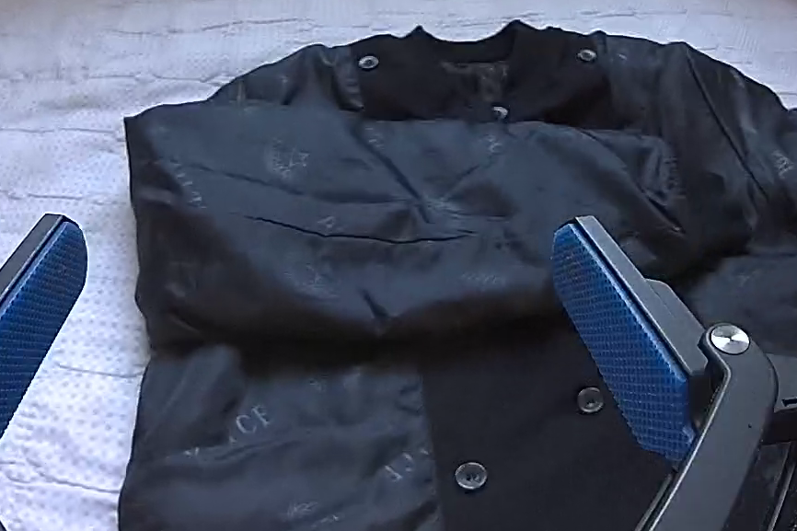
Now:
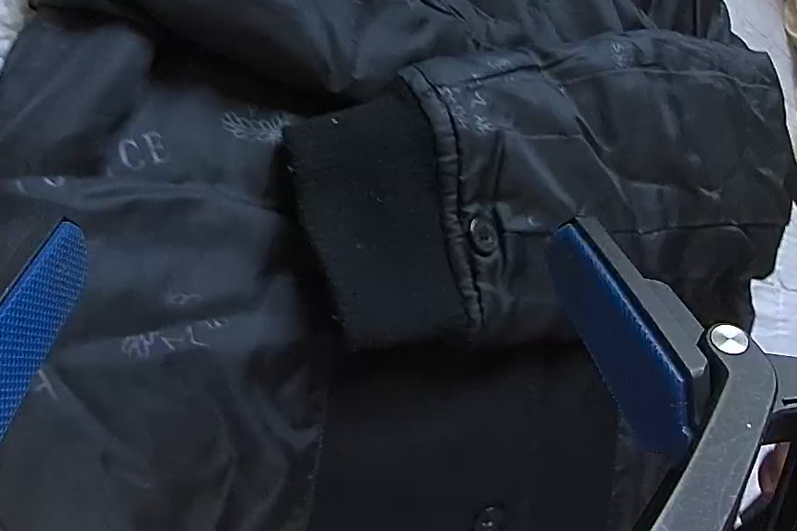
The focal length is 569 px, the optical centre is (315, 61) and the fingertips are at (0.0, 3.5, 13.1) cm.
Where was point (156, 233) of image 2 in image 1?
[274, 469]
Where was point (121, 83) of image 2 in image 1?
[225, 379]
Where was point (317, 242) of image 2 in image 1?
[403, 440]
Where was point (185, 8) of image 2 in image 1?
[251, 319]
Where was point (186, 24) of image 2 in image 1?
[257, 328]
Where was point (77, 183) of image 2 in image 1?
[209, 450]
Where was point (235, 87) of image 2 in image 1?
[310, 358]
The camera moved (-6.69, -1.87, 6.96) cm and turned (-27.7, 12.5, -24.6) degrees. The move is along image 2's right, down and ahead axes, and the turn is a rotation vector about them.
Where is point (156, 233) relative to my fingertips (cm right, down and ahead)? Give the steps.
In image 1: (274, 469)
Lens distortion: too large to triangulate
Estimated depth ≈ 17.8 cm
Right of the camera ≈ -5.3 cm
Down from the camera ≈ 5.7 cm
From the fingertips = (right, down, depth) - fingertips = (-5.3, 5.7, 17.8) - (0.0, 3.5, 13.1) = (-5.3, 2.2, 4.7) cm
Between the fingers? no
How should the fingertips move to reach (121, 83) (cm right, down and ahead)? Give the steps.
In image 1: (225, 379)
Lens distortion: too large to triangulate
Estimated depth ≈ 19.1 cm
Right of the camera ≈ -6.8 cm
Down from the camera ≈ 0.8 cm
From the fingertips = (right, down, depth) - fingertips = (-6.8, 0.8, 19.1) - (0.0, 3.5, 13.1) = (-6.8, -2.7, 6.0) cm
Between the fingers? no
